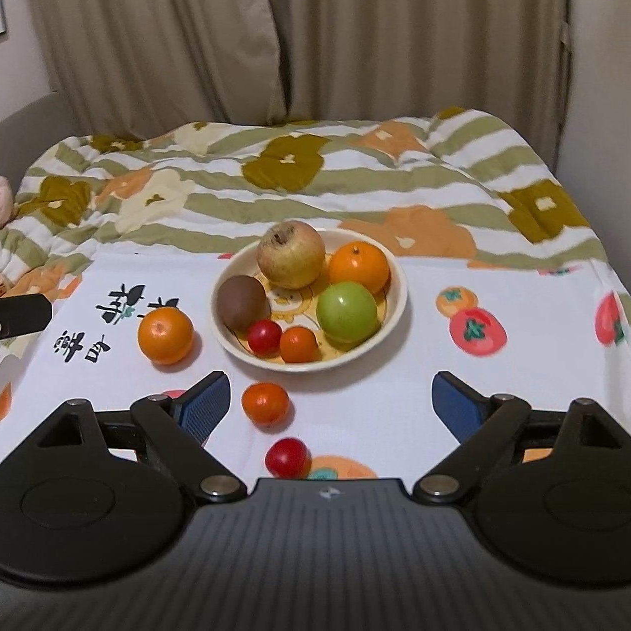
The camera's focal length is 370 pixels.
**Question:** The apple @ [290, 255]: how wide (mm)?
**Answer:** Approximately 70 millimetres.

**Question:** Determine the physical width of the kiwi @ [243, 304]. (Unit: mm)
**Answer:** Approximately 53 millimetres.

